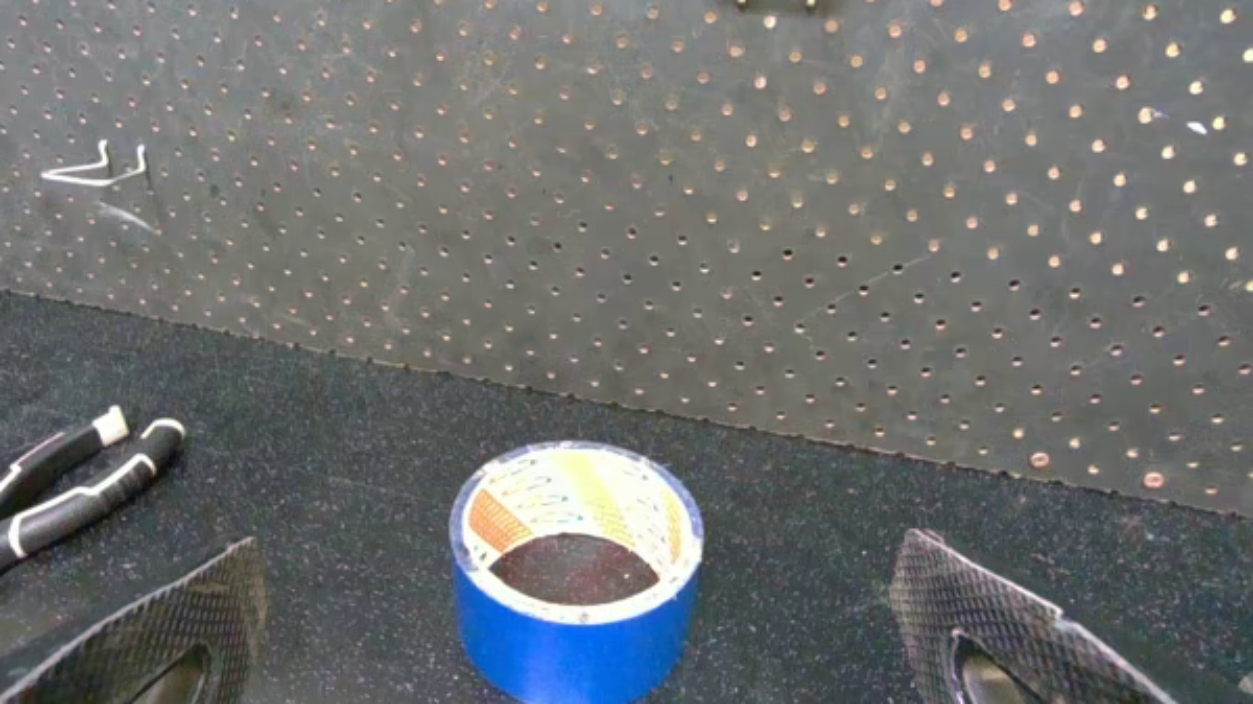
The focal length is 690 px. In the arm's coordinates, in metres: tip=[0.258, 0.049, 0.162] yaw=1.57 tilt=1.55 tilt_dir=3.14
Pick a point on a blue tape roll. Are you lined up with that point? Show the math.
Blue tape roll: pixel (558, 652)
Where the gripper would land, going straight down: below the picture
Gap right in the picture ≈ -0.003 m
Gap up in the picture ≈ 0.071 m
Picture right, in the arm's axes = (cos(yaw), sin(yaw)) = (cos(1.57), sin(1.57)) = (0.001, 1.000)
Picture up, in the arm's axes = (-sin(yaw), cos(yaw)) = (-1.000, 0.001)
Move = gap right × picture right + gap up × picture up = -0.003 × (0.001, 1.000) + 0.071 × (-1.000, 0.001) = (-0.071, -0.003) m
Target = tip + move = (0.258, 0.049) + (-0.071, -0.003) = (0.187, 0.046) m
Length of the move = √((-0.071)² + (-0.003)²) = 0.071 m
Lined up (within 0.02 m)? 0.071 ≥ 0.02, so no
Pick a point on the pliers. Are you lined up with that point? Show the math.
Pliers: pixel (3, 527)
Where the gripper would land, going straight down: below the picture
Gap right in the picture ≈ -0.235 m
Gap up in the picture ≈ 0.130 m
Picture right, in the arm's axes = (cos(yaw), sin(yaw)) = (cos(1.57), sin(1.57)) = (0.001, 1.000)
Picture up, in the arm's axes = (-sin(yaw), cos(yaw)) = (-1.000, 0.001)
Move = gap right × picture right + gap up × picture up = -0.235 × (0.001, 1.000) + 0.130 × (-1.000, 0.001) = (-0.130, -0.235) m
Target = tip + move = (0.258, 0.049) + (-0.130, -0.235) = (0.128, -0.186) m
Length of the move = √((-0.130)² + (-0.235)²) = 0.269 m
Lined up (within 0.02 m)? 0.269 ≥ 0.02, so no
